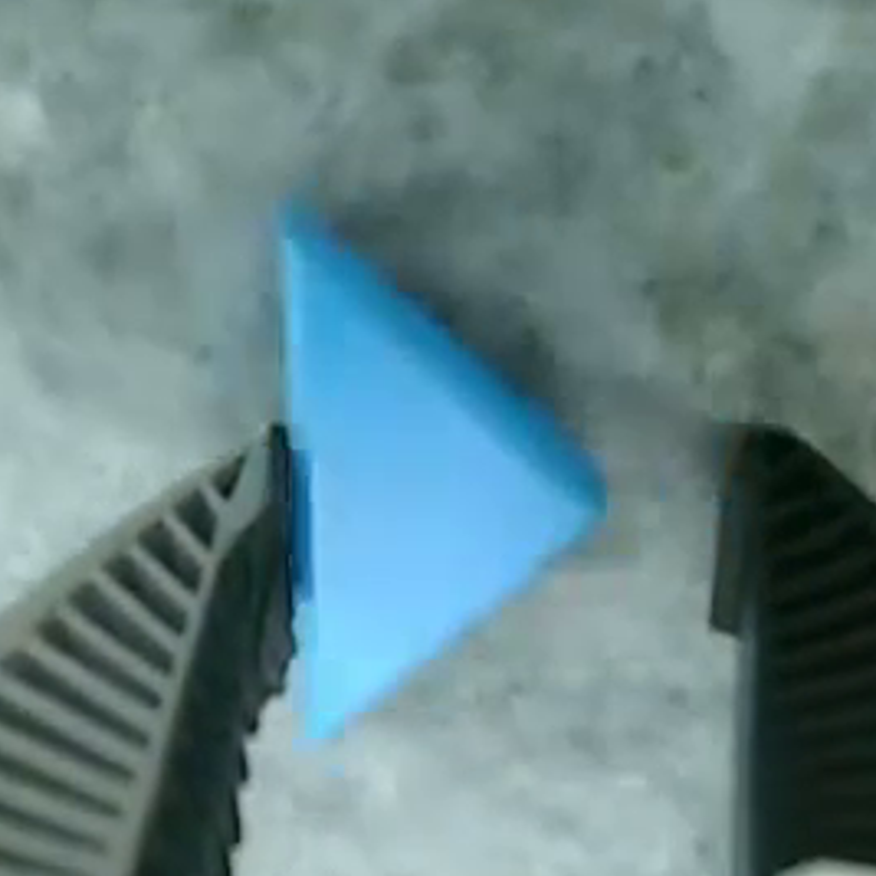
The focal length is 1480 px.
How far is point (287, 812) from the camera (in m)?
0.14
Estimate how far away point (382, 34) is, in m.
0.11
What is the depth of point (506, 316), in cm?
11.6
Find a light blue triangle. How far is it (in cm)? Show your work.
Pixel: (401, 470)
Opposite edges: (296, 472), (595, 459)
Size in the image = sqrt((595 - 296)**2 + (472 - 459)**2) = 299 px
Real size ~ 2.4 cm
Distance = focal length * real size / size in the image = 1480 * 2.4 / 299 = 11.9 cm
